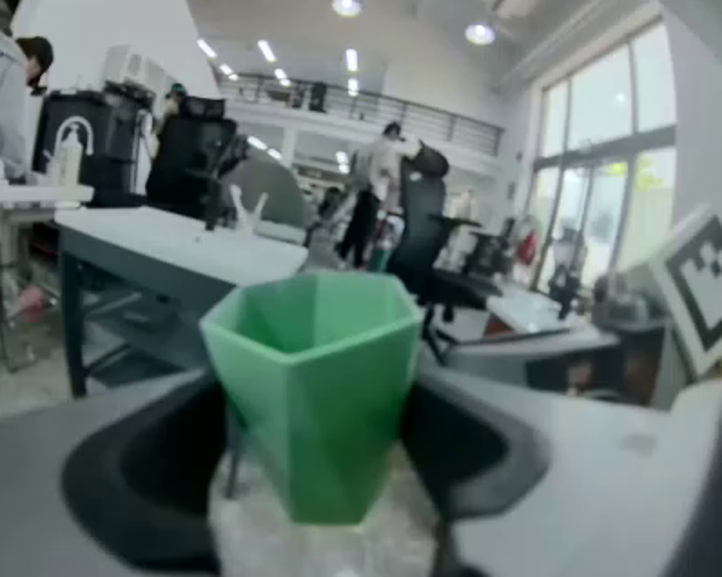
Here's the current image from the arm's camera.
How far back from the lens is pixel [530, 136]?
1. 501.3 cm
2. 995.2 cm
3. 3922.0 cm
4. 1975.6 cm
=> 1
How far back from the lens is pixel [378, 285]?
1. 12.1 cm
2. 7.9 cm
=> 1
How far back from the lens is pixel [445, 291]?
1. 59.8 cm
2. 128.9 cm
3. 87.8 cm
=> 2
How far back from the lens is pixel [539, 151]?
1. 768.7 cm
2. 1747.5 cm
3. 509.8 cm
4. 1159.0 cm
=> 3
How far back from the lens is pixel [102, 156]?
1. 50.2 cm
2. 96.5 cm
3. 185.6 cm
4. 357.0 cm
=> 2
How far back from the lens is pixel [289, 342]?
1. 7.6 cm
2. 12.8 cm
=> 2
